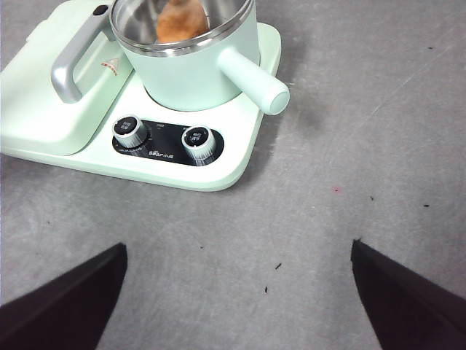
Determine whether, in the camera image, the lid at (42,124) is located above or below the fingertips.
The lid at (42,124) appears above the fingertips in the camera image.
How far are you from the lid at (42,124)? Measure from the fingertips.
It's 34.1cm.
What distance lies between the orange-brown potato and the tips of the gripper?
approx 30.6cm
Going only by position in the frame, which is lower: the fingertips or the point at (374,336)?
The point at (374,336) is lower in the frame.
